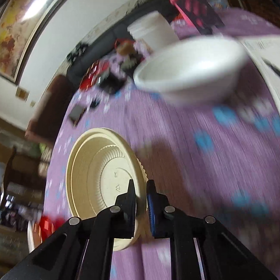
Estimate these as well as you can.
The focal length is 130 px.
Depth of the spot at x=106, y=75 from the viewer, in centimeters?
29.0 centimeters
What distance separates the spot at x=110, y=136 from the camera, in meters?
0.131 meters
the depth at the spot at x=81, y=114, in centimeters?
41.3 centimeters
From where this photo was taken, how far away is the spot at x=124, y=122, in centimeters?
24.7 centimeters
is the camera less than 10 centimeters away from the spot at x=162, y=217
yes
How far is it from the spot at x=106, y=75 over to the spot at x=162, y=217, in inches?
12.5 inches
